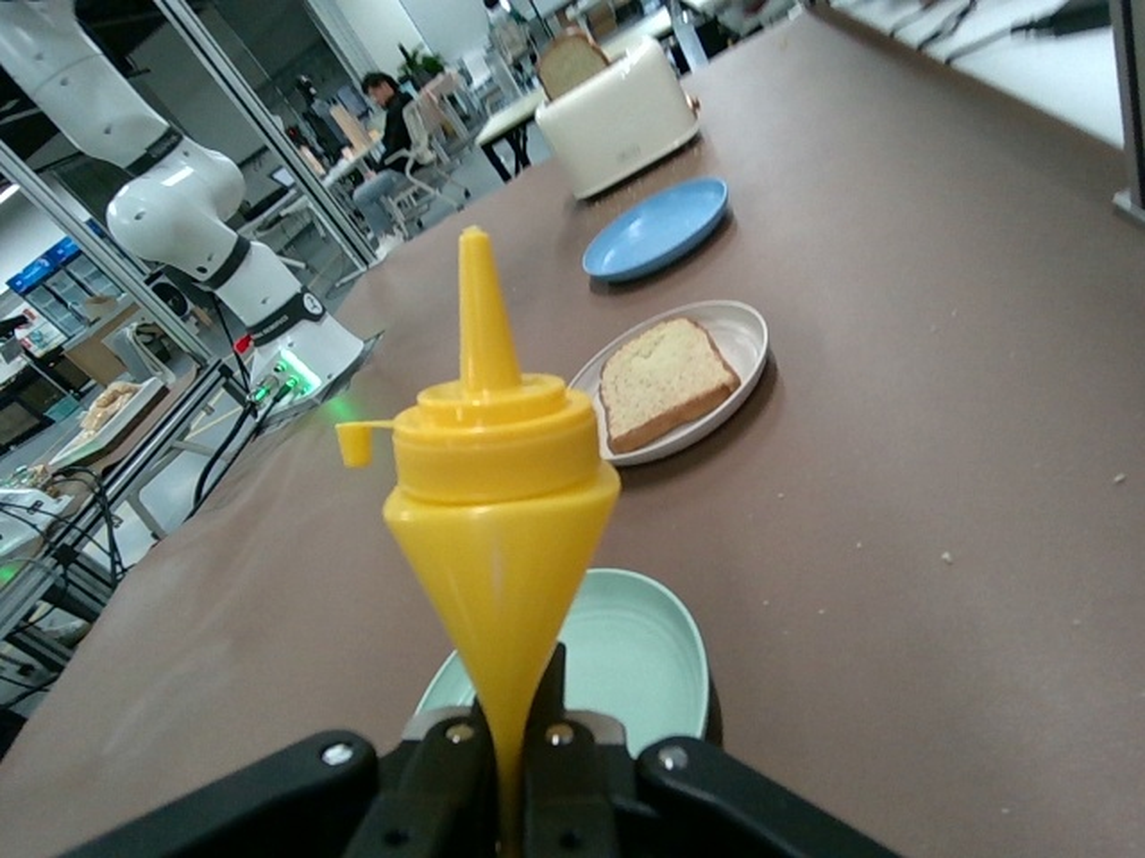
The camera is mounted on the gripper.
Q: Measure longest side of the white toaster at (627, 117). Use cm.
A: Roughly 22.4 cm.
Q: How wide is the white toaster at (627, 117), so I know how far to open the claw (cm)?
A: Roughly 15.2 cm.
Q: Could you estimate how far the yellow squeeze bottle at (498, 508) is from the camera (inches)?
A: Roughly 4.4 in.
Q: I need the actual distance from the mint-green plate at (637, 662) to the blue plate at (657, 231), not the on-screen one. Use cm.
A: Roughly 60.3 cm.
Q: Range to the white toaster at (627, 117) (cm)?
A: Roughly 106.5 cm.
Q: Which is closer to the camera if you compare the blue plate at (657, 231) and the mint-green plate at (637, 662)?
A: The mint-green plate.
